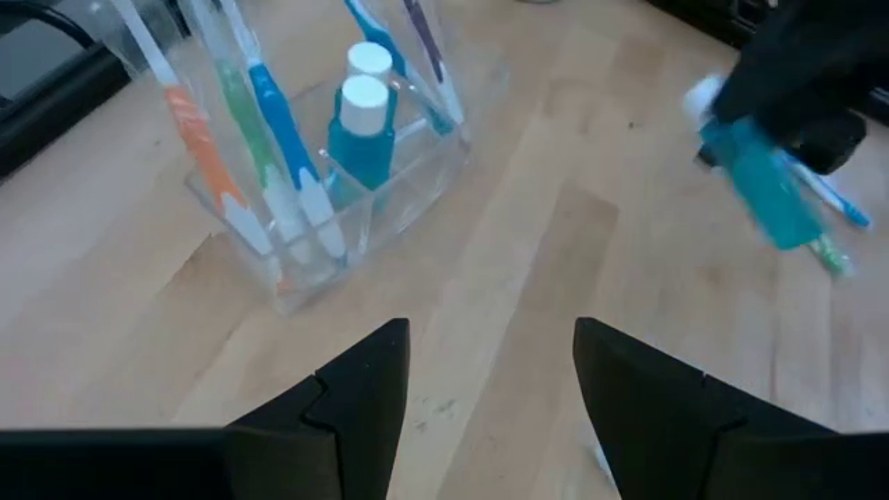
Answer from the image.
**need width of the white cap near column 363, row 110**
That'd be about 2.2 cm.

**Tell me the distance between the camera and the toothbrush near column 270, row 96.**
About 19.7 cm from the camera.

